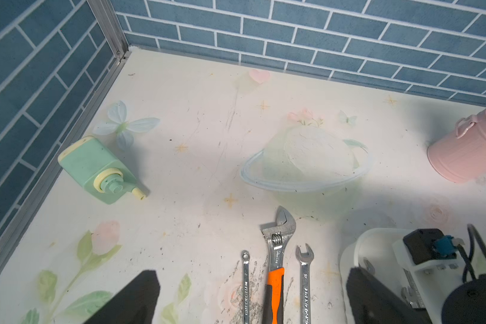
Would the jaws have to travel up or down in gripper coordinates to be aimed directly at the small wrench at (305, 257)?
Down.

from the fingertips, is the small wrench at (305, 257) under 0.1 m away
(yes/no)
No.

